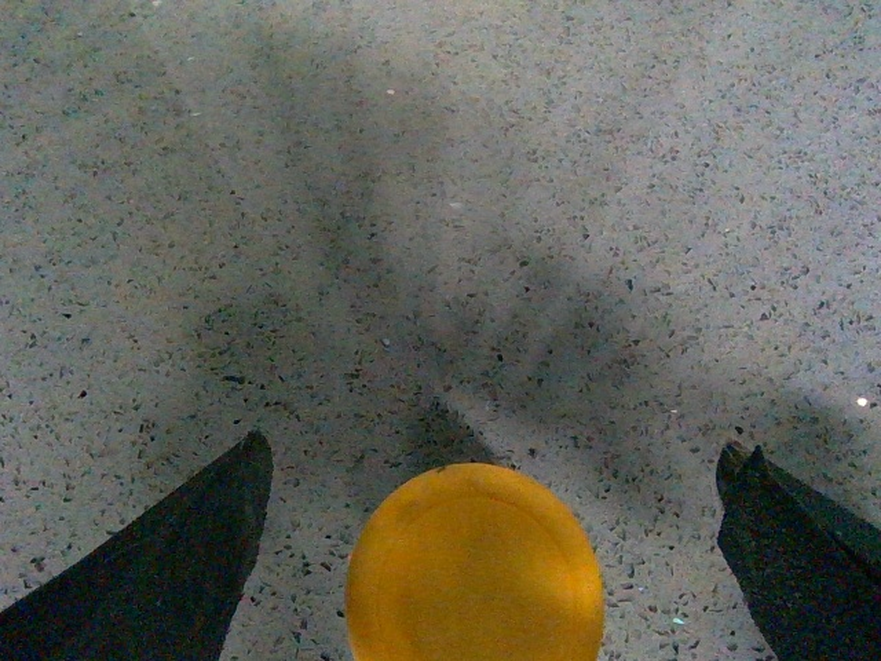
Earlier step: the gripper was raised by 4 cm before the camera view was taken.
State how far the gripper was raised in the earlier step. The gripper was raised by 4 cm.
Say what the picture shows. A round orange object sits between two dark gripper fingers over a grey speckled surface with soft shadows.
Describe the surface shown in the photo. It is a grey, speckled surface that looks like terrazzo or stone.
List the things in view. Round orange object, two dark gripper fingers, speckled surface
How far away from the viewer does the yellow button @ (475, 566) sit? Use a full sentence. The estimated depth of the yellow button @ (475, 566) from the camera is 82 mm.
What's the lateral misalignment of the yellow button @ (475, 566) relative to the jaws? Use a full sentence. To be in line with the yellow button @ (475, 566), the fingertips should slide 4 mm left.
